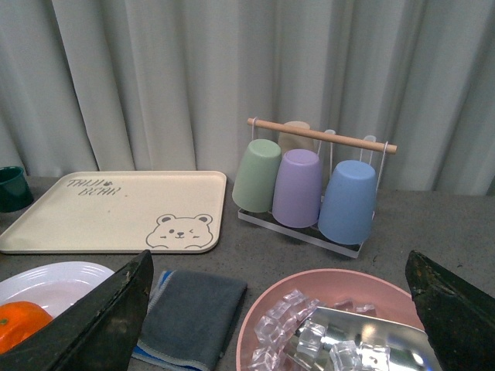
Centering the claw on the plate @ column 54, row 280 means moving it 28.1 cm left and 25.8 cm down.
